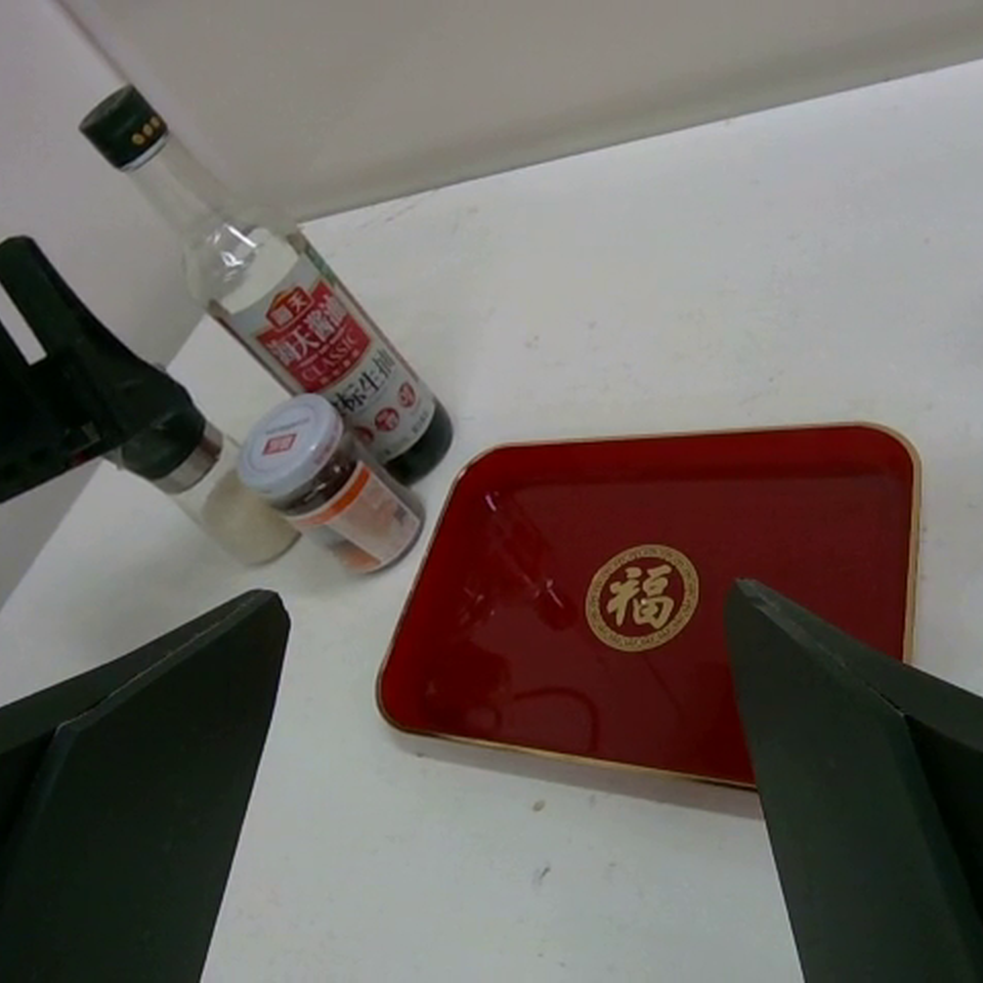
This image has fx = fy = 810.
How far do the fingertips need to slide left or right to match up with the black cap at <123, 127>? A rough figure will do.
Approximately 17 centimeters left.

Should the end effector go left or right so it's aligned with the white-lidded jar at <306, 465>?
The answer is left.

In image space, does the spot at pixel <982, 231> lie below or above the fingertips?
The spot at pixel <982, 231> appears above the fingertips in the photo.

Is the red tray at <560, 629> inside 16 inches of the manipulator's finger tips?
yes

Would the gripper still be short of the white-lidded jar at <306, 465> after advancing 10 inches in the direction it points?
no

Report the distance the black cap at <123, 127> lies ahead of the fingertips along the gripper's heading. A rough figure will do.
The black cap at <123, 127>: 27 centimeters.

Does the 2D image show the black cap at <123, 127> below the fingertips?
No.

